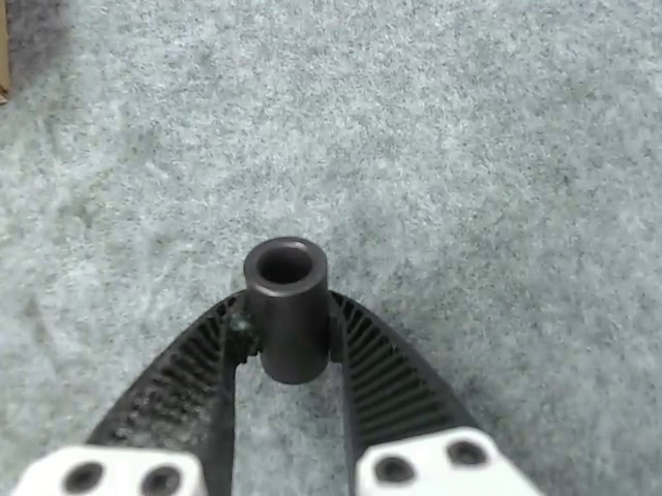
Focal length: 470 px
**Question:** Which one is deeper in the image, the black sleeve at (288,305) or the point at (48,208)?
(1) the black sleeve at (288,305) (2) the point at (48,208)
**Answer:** (2)

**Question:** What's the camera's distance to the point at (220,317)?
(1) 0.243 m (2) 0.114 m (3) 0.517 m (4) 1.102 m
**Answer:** (2)

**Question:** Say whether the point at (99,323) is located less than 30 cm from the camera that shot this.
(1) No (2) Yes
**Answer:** (2)

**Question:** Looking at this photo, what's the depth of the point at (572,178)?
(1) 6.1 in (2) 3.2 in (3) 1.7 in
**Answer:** (1)

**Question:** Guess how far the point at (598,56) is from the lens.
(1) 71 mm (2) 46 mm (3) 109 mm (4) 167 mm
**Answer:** (4)

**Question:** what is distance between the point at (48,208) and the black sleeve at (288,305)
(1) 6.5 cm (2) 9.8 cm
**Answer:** (2)

